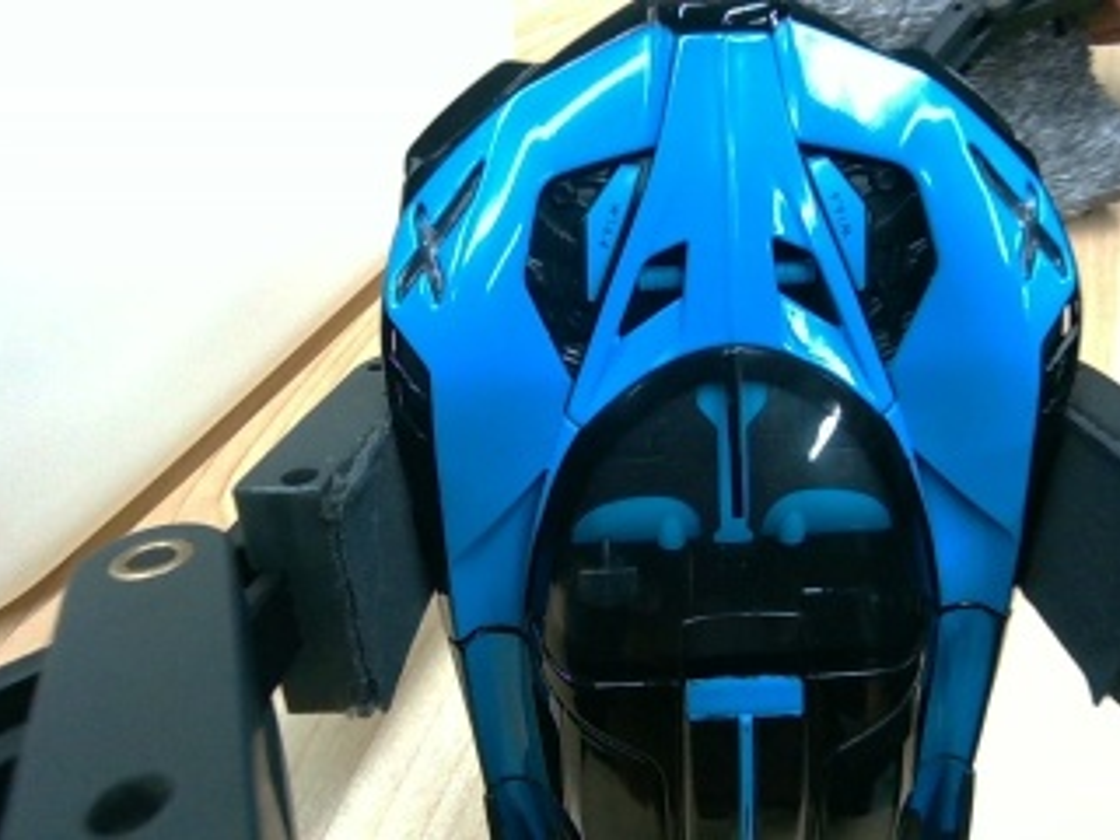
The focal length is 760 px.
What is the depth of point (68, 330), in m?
0.14
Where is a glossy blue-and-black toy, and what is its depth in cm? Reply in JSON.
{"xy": [733, 309], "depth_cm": 7.2}
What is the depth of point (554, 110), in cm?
7.1
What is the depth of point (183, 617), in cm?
6.2
